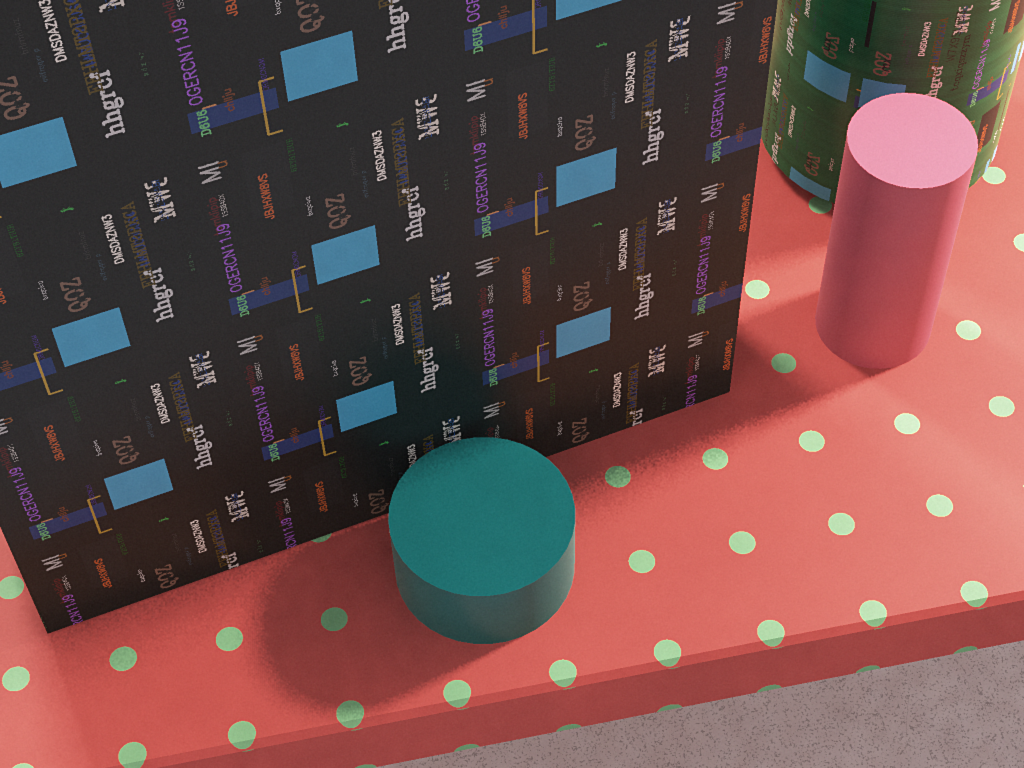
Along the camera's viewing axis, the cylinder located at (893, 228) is 543 millimeters out.
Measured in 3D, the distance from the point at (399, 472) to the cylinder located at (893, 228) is 156 millimeters.
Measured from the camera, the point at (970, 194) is 637 millimeters away.
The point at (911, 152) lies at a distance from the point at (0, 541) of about 285 millimeters.
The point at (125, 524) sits 521 millimeters from the camera.
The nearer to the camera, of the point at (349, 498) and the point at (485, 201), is the point at (485, 201).
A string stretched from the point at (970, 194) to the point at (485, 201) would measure 226 millimeters.
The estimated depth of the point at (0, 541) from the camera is 565 millimeters.
